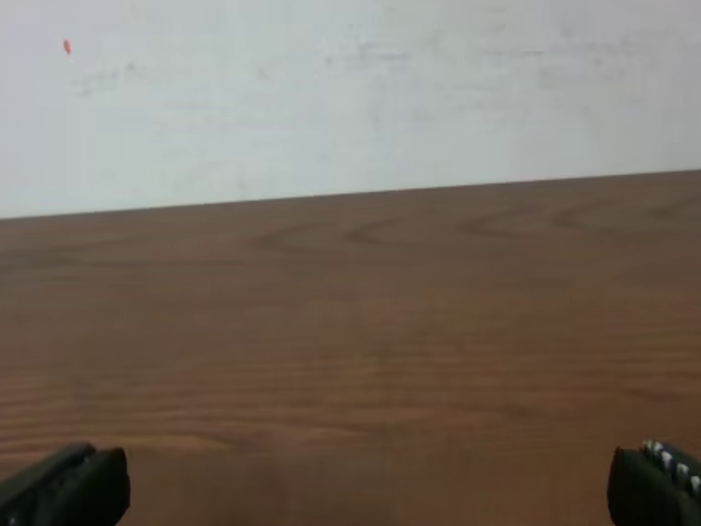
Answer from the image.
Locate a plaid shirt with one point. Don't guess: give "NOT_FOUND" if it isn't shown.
NOT_FOUND
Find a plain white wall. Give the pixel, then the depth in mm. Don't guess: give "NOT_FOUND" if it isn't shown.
[369, 72], 554 mm
